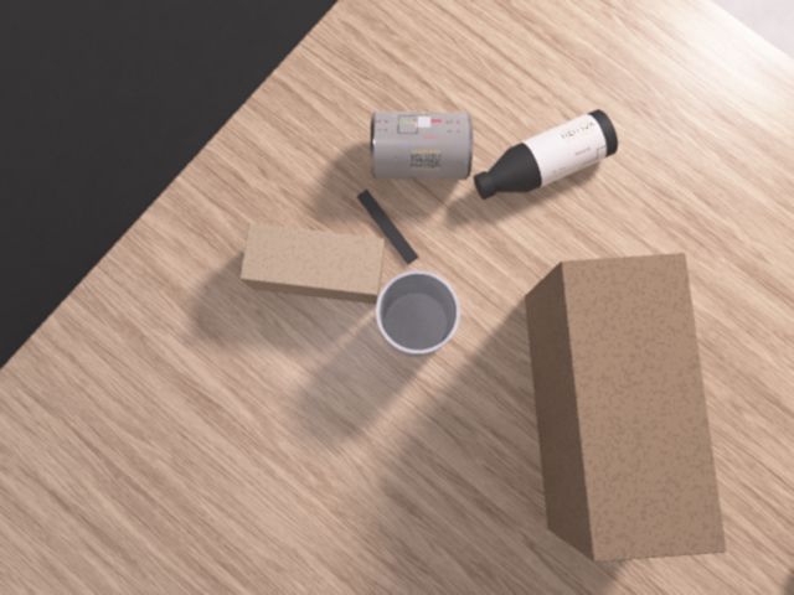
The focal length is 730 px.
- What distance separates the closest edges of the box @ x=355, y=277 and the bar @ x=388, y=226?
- 13 millimeters.
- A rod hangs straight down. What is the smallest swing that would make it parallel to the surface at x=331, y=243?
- 90 degrees.
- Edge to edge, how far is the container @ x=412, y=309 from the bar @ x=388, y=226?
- 29 millimeters.
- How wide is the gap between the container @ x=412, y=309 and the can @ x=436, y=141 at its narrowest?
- 118 millimeters.
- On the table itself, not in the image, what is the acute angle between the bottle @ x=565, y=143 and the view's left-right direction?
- 25 degrees.
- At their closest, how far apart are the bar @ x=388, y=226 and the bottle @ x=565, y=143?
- 96 millimeters.
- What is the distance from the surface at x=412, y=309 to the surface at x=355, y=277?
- 90 millimeters.
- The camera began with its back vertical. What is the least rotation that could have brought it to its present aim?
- 80 degrees.
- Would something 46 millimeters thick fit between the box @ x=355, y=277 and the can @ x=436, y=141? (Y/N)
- Y.
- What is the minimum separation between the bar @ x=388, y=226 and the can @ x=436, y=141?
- 17 millimeters.
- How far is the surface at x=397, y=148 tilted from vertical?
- 65 degrees.
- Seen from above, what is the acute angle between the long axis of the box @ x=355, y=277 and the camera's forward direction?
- 84 degrees.
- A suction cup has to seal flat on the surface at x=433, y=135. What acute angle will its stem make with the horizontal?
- 86 degrees.
